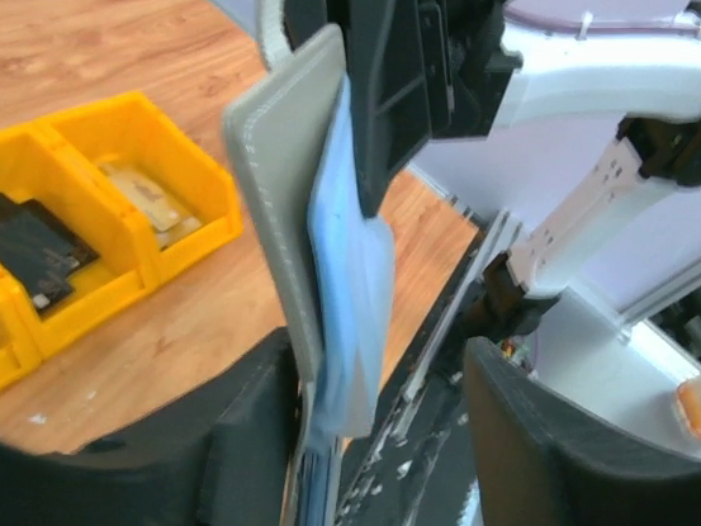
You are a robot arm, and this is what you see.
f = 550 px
The distance from the camera to pixel 38,320 is 434 mm.
From the look of it, pixel 555,39 is 348 mm from the camera.
The camera is separated from pixel 441,103 by 228 mm.
Between pixel 525,153 and pixel 61,231, the object deeper in the scene is pixel 525,153.
The actual distance between pixel 525,153 and pixel 441,103 is close to 724 mm.
